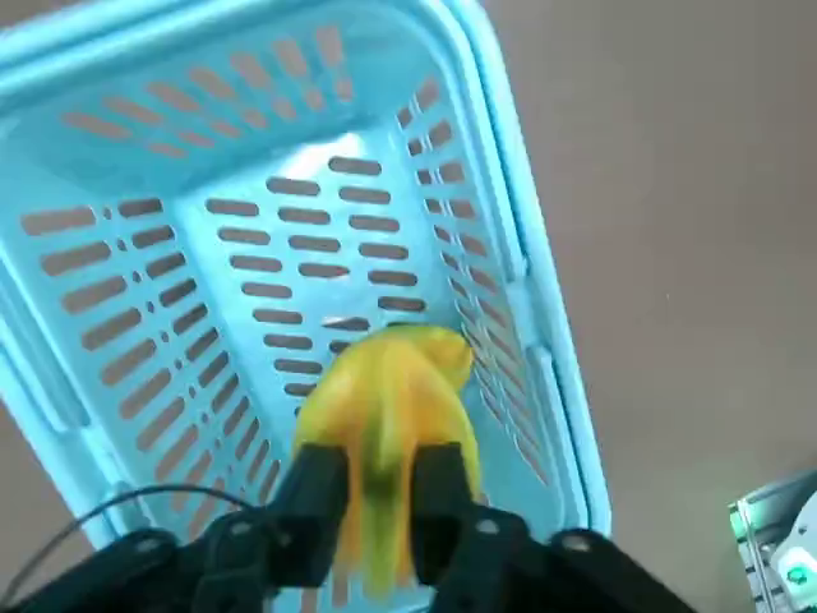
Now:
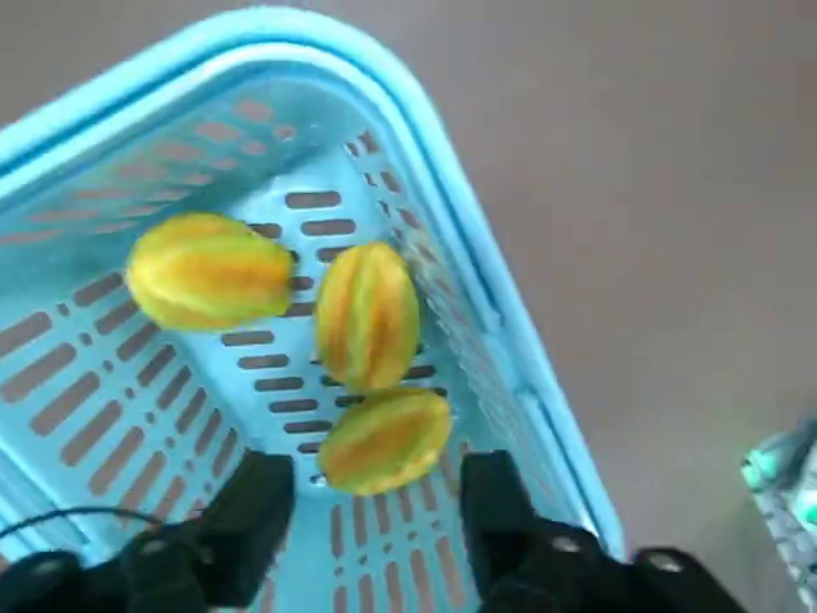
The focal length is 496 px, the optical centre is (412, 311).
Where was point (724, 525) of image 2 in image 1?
[704, 571]
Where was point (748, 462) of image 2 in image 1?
[736, 509]
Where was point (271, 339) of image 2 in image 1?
[288, 295]
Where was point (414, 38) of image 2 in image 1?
hidden
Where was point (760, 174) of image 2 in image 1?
[783, 218]
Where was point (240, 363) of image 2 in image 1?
[255, 313]
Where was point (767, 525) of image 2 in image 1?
[749, 580]
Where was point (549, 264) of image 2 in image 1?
[569, 270]
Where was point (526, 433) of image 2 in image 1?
[532, 398]
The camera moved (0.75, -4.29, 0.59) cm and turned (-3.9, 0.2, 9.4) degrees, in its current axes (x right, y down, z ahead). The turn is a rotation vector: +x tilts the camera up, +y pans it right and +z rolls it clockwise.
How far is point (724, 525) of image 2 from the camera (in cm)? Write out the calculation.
Same point in image 1: (704, 571)
Lens distortion: small
Corrected for the turn = (704, 571) rotated by (3.9, -0.2, -9.4) degrees = (728, 480)
Disparity in y = 480 - 525 = -45 px
Pixels from centre = 480 - 311 = 169 px
Depth = (focal length * move down - pixels from centre * move ahead) / disparity = (496 * (-4.29) - 169 * 0.59) / (-45) = (-2127.84 - 99.71) / (-45) = -2227.55 / (-45) = 49.5 cm
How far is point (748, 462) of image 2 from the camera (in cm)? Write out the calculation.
Same point in image 1: (736, 509)
Lens distortion: small
Corrected for the turn = (736, 509) rotated by (3.9, -0.2, -9.4) degrees = (751, 417)
Disparity in y = 417 - 462 = -45 px
Pixels from centre = 417 - 311 = 106 px
Depth = (focal length * move down - pixels from centre * move ahead) / disparity = (496 * (-4.29) - 106 * 0.59) / (-45) = (-2127.84 - 62.54) / (-45) = -2190.38 / (-45) = 48.7 cm
